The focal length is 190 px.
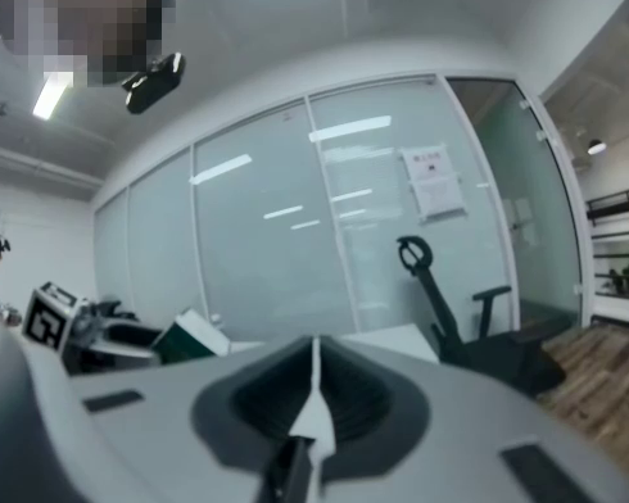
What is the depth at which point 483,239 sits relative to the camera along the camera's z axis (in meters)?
1.003

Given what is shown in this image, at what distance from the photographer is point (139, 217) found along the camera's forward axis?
1612 millimetres

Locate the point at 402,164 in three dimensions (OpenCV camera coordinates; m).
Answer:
(0.569, -0.558, 1.119)

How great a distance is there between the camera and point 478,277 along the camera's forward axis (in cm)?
100.4

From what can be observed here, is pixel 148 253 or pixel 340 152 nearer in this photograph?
pixel 340 152

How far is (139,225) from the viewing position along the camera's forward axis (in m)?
1.605

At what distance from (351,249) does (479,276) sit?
0.855 metres

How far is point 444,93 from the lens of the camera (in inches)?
41.39

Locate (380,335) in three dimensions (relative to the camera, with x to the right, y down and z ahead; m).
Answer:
(0.285, 0.366, 0.780)

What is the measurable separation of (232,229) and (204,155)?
76.1 cm

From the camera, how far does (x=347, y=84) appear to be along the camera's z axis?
1.177m

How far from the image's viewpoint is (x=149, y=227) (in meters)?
1.560

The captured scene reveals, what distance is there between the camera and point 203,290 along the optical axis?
1.366m

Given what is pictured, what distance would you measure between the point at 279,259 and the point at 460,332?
1.272 m

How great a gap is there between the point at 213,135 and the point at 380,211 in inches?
60.17

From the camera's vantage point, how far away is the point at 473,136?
100.0 centimetres

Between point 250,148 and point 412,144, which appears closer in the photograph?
point 412,144

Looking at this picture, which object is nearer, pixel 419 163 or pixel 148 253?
pixel 419 163

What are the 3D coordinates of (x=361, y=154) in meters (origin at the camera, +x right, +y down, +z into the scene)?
(0.310, -0.640, 1.174)

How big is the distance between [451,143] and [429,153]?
0.676 feet

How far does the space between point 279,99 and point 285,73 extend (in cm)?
31.6
